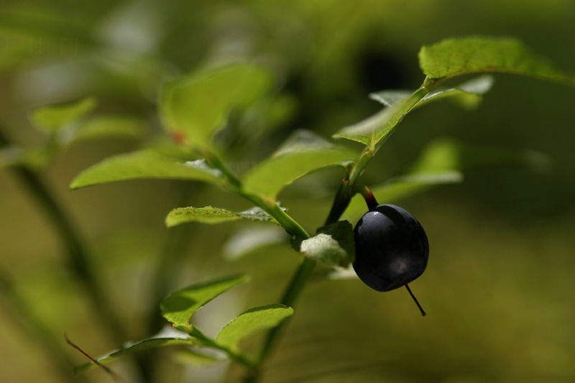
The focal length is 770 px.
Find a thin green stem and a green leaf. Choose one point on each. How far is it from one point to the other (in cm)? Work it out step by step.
Thin green stem: pixel (333, 218), depth ≈ 7.8 cm
Green leaf: pixel (146, 170), depth ≈ 7.2 cm
Offset in the image plane ≈ 1.8 cm
Depth offset = 7.8 - 7.2 = 0.6 cm
Total distance = √(offset in the image plane² + depth offset²) = √(1.8² + 0.6²) = 1.9 cm
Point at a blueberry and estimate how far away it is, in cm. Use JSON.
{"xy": [389, 248], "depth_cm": 7.3}
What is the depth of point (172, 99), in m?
0.071
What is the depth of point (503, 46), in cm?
7.3
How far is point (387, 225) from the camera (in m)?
0.073
